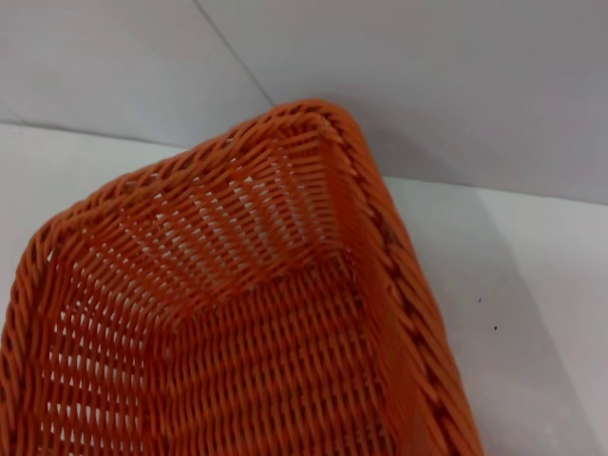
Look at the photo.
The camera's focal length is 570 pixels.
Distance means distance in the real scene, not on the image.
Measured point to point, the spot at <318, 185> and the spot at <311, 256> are 56 mm apart.
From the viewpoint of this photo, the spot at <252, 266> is 375 mm away.
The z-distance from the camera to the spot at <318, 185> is 333 mm.
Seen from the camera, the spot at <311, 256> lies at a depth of 368 mm.
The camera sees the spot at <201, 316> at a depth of 386 mm.
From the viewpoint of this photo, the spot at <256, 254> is 369 mm away.
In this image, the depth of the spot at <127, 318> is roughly 369 mm.
